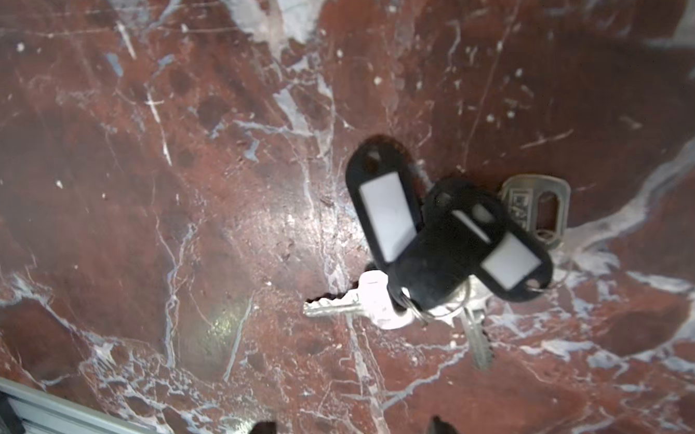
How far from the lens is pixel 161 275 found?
7.28 inches

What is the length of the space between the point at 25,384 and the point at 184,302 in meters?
0.23

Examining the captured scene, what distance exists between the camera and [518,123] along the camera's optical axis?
0.358 ft

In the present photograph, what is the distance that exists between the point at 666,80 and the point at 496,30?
0.05 metres

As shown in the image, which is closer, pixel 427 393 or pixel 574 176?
pixel 574 176

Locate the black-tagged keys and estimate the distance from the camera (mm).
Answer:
(445,241), 122 mm

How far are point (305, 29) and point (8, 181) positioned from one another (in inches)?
7.49

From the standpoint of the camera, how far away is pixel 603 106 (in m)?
0.10

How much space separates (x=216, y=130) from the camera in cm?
14.2

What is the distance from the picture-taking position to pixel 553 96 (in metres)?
0.10

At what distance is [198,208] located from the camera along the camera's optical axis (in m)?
0.16

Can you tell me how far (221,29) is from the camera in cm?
12.6

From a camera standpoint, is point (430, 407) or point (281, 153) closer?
point (281, 153)

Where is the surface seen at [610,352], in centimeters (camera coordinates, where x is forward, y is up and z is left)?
(12.7, -4.7, -9.8)

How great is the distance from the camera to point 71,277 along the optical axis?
210 millimetres

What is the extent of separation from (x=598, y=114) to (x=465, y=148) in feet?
0.12

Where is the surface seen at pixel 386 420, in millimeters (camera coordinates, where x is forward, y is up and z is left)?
(176, -98, -20)

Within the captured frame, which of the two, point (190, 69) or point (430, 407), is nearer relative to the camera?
point (190, 69)
